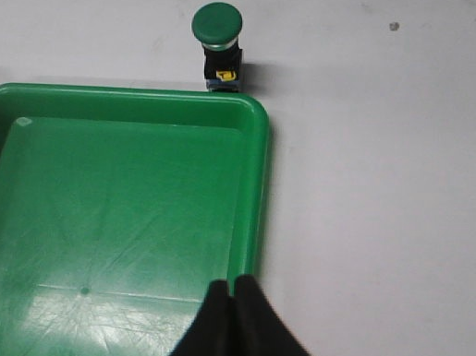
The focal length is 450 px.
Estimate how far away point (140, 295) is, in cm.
34.3
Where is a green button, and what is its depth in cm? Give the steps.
Pixel: (216, 25)
Opposite edges: (191, 23), (241, 23)
Size in pixels = 241 − 191 = 50 px
Real size ≈ 3.7 cm
Depth = focal length × real size ÷ size in pixels = 450 × 3.7 ÷ 50 = 33.3 cm
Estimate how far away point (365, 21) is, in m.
0.425
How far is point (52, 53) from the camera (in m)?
0.443
